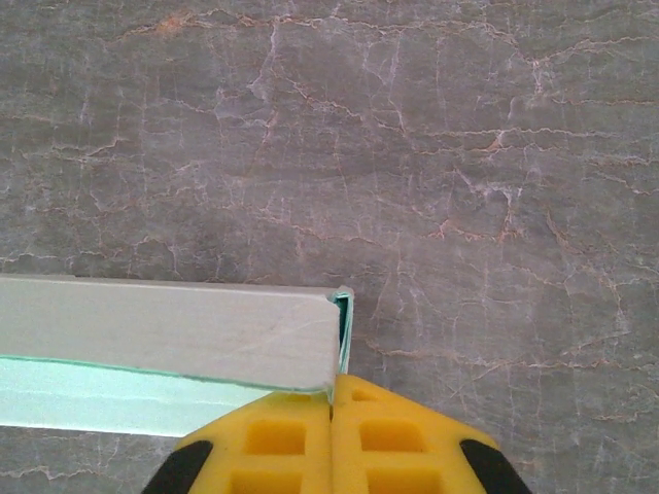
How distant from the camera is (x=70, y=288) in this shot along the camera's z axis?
3.74 inches

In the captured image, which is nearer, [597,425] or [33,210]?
[597,425]

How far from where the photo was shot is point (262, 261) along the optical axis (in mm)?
215

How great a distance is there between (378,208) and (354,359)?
80 mm

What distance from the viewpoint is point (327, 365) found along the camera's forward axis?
81 mm

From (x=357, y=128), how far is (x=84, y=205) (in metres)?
0.157

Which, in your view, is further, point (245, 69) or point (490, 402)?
point (245, 69)

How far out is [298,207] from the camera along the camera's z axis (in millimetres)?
217

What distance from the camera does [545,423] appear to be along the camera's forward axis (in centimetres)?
20.1

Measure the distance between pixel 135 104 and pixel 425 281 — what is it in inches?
7.44

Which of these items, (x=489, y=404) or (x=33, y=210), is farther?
(x=33, y=210)

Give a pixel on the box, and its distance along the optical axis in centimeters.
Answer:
(165, 329), 8.7 centimeters

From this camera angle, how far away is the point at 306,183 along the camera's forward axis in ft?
0.714

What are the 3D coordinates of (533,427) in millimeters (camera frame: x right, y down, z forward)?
(101, 93, 201)

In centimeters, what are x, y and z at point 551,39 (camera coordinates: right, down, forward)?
(11.9, -11.2, 21.9)

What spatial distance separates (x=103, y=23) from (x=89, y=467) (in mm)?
247

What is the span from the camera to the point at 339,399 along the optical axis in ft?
0.254

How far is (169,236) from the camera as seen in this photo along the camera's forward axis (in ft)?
0.717
